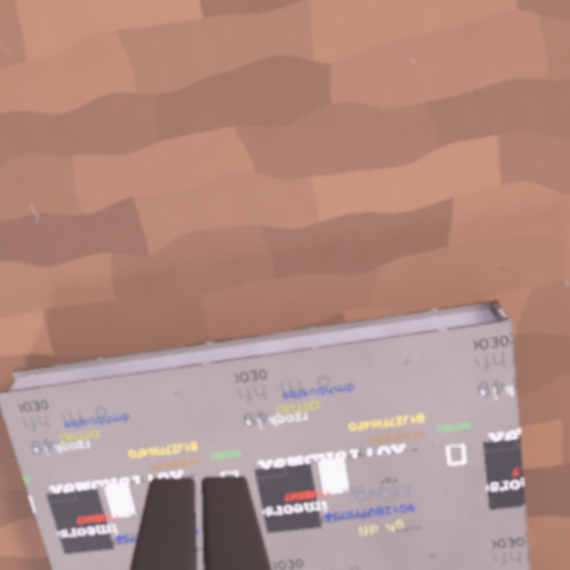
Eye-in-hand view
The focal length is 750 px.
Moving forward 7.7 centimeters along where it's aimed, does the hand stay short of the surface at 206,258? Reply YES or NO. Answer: YES
